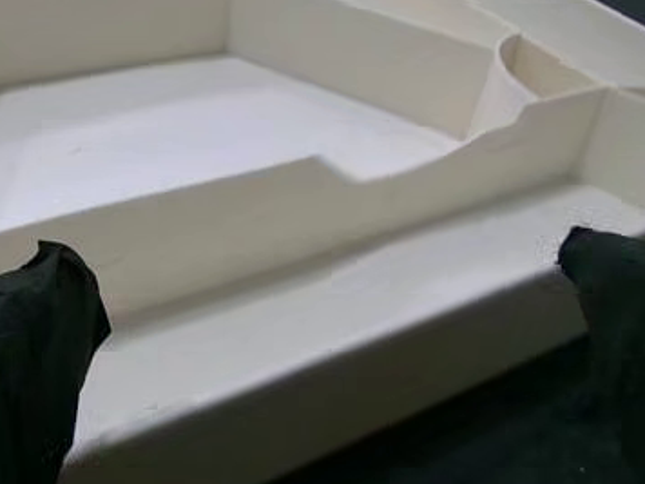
Input: Find the distance between pixel (136,421) and pixel (64,269). Report lengths in centimeters.
Output: The distance is about 3.0cm.
Input: Find the distance between pixel (625,33) and pixel (323,392). Report lengths in centimeters.
Output: The distance is about 19.5cm.
Input: Find the distance between pixel (341,256) and pixel (452,408). Report lengths in centimeters.
Output: The distance is about 4.8cm.
Input: Along the viewing direction, how far away is pixel (625,33) in centimeters?
Output: 26.2cm or so.
Input: Distance from camera: which is greater, pixel (452,408) or pixel (323,392)?
Output: Pixel (452,408), by depth.
Input: which of pixel (136,421) and pixel (205,285) does the camera see from farther away
Output: Pixel (205,285) sits farther back.
Input: What distance is pixel (64,269) from the camera at in centimeters?
Output: Close to 9.1cm.
Input: Pixel (341,256) — depth in centimeters?
Output: Pixel (341,256) sits about 19.0cm away.
